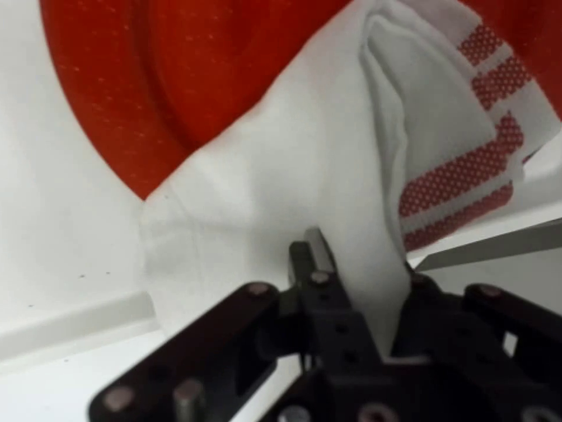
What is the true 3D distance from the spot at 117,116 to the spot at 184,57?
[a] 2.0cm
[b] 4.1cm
b
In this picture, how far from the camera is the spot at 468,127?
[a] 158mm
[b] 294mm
a
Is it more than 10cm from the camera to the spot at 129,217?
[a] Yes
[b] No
a
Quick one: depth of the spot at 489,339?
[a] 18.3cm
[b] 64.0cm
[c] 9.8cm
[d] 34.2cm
c
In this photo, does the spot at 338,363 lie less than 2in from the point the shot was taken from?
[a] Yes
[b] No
b
